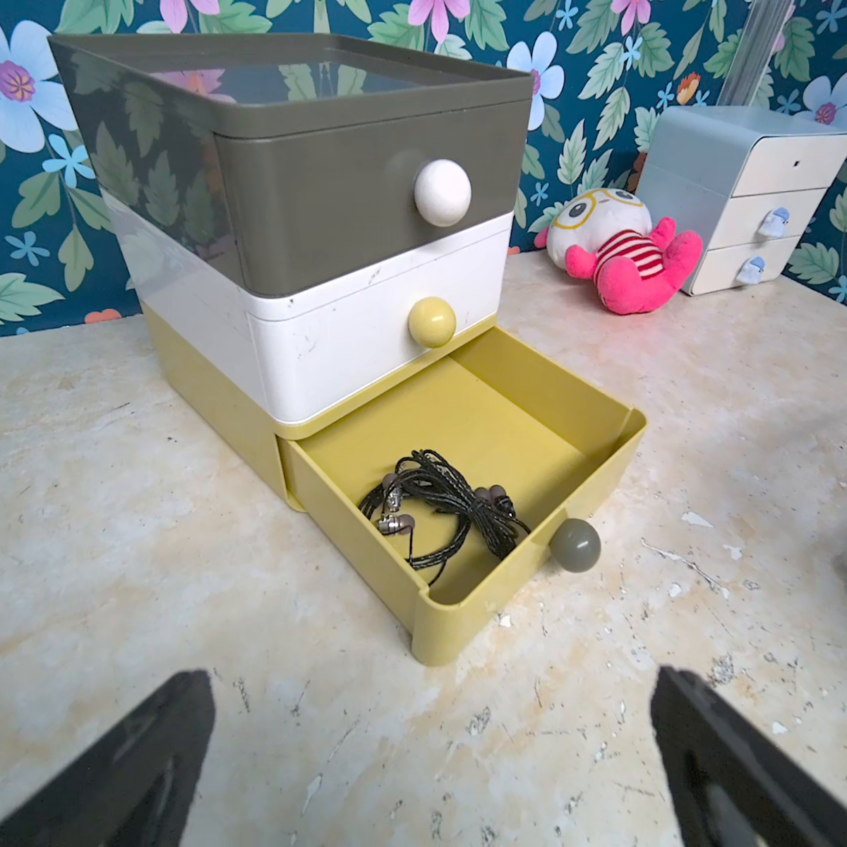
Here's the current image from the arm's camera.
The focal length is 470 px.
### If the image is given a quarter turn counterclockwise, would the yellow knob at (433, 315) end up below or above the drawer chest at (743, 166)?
below

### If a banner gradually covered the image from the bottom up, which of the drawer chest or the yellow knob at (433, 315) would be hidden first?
the yellow knob

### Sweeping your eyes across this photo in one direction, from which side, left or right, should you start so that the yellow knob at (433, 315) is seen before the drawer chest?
left

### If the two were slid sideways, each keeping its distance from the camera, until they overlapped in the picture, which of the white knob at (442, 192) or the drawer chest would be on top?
the white knob

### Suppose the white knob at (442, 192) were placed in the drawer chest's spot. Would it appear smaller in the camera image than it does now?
yes

